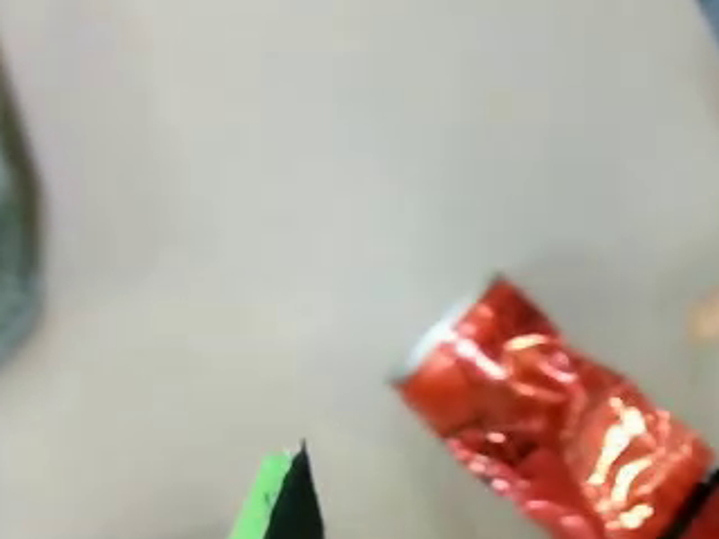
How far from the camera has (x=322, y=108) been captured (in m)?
0.29

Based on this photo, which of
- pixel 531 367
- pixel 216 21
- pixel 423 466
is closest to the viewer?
pixel 531 367

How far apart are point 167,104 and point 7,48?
0.264 ft

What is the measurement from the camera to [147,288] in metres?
0.29

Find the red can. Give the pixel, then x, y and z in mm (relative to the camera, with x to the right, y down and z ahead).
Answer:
(578, 459), at (62, 55, 227)

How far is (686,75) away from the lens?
279 mm

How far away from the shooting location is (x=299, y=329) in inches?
11.25

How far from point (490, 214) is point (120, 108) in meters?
0.14

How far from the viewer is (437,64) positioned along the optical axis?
0.953 feet

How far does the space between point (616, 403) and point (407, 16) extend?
0.520ft

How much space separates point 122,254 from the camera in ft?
0.97

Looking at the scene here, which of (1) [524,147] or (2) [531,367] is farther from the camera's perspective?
(1) [524,147]

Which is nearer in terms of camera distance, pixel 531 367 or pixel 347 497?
pixel 531 367

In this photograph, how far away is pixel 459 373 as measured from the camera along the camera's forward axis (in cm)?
23.6

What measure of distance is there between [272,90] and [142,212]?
0.07 m

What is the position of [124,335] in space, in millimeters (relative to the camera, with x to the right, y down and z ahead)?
(-86, 24, 293)

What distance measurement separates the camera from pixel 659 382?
26.9cm

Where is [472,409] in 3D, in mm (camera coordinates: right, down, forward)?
(33, 42, 240)
